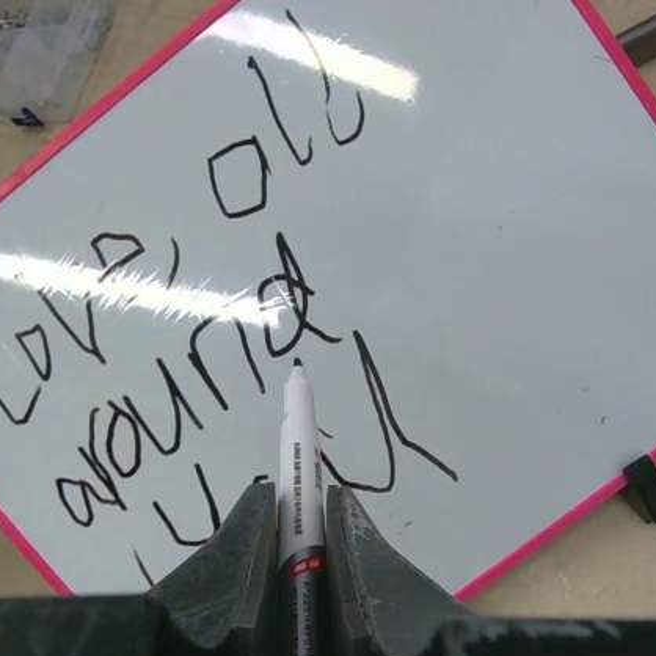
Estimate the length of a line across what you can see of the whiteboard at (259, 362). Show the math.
True size ≈ 34.6 cm
Endpoints: (17, 541), (641, 83)
Size in the image = √((641 - 17)² + (541 - 83)²) = 774 px
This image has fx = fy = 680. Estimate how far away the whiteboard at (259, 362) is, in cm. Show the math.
Distance = focal length · true size / size in the image = 680 · 34.6 / 774 = 30.4 cm
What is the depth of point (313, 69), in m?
0.289
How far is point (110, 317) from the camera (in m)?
0.304
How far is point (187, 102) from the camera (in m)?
0.291
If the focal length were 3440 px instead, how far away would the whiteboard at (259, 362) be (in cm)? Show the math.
Distance = focal length · true size / size in the image = 3440 · 34.6 / 774 = 153.8 cm
